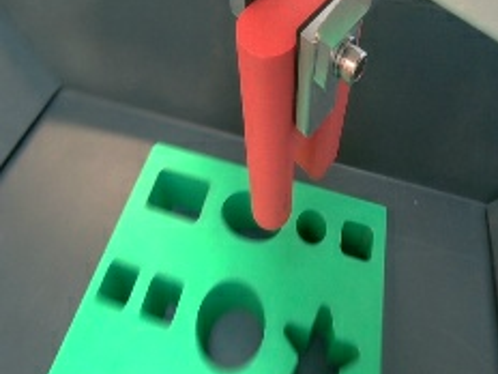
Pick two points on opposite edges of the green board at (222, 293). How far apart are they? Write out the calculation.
Real size ≈ 23.1 cm
Opposite edges: (90, 288), (381, 299)
Apparent size = √((381 - 90)² + (299 - 288)²) = 291 px
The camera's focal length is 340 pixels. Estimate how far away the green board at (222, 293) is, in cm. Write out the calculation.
Distance = focal length · real size / apparent size = 340 · 23.1 / 291 = 27.0 cm
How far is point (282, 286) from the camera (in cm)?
26.7
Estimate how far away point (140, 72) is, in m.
0.400
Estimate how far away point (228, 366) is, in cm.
28.0
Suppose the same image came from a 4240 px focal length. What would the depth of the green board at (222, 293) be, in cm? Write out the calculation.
Distance = focal length · real size / apparent size = 4240 · 23.1 / 291 = 336.6 cm
